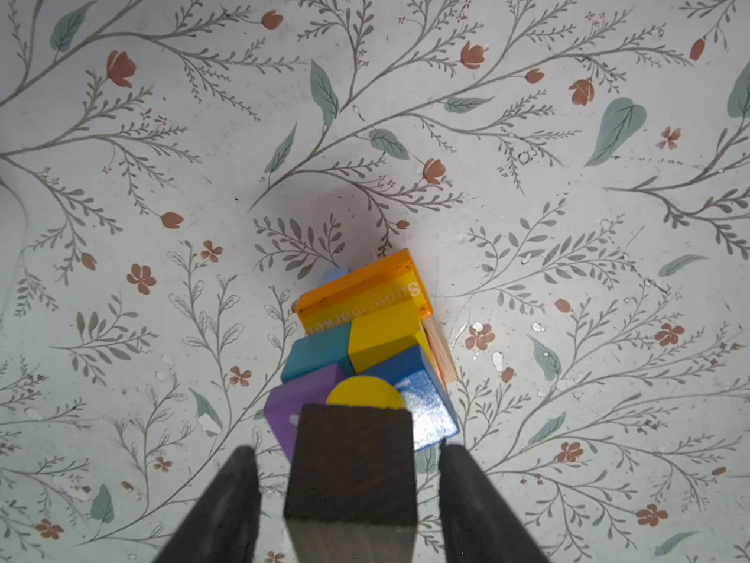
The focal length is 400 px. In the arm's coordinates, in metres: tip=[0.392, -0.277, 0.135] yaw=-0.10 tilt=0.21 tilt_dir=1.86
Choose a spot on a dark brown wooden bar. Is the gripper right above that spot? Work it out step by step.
Dark brown wooden bar: pixel (350, 480)
Spot straight below the gripper: (350, 471)
Error right in the image: about 0.000 m
Error up in the image: about 0.001 m
Image right, in the arm's axes = (cos(yaw), sin(yaw)) = (cos(-0.10), sin(-0.10)) = (0.995, -0.100)
Image up, in the arm's axes = (-sin(yaw), cos(yaw)) = (0.100, 0.995)
Move = error right * image right + error up * image up = 0.000 * (0.995, -0.100) + 0.001 * (0.100, 0.995) = (0.000, 0.001) m
Target = tip + move = (0.392, -0.277) + (0.000, 0.001) = (0.392, -0.276) m
Length of the move = sqrt(0.000^2 + 0.001^2) = 0.001 m
Lined up (within 0.02 m)? 0.001 < 0.02, so yes
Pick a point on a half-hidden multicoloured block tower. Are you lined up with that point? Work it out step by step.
Half-hidden multicoloured block tower: pixel (367, 314)
Spot straight below the gripper: (350, 471)
Error right in the image: about 0.000 m
Error up in the image: about -0.003 m
Image right, in the arm's axes = (cos(yaw), sin(yaw)) = (cos(-0.10), sin(-0.10)) = (0.995, -0.100)
Image up, in the arm's axes = (-sin(yaw), cos(yaw)) = (0.100, 0.995)
Move = error right * image right + error up * image up = 0.000 * (0.995, -0.100) + (-0.003) * (0.100, 0.995) = (0.000, -0.003) m
Target = tip + move = (0.392, -0.277) + (0.000, -0.003) = (0.392, -0.280) m
Length of the move = sqrt(0.000^2 + (-0.003)^2) = 0.003 m
Lined up (within 0.02 m)? 0.003 < 0.02, so yes
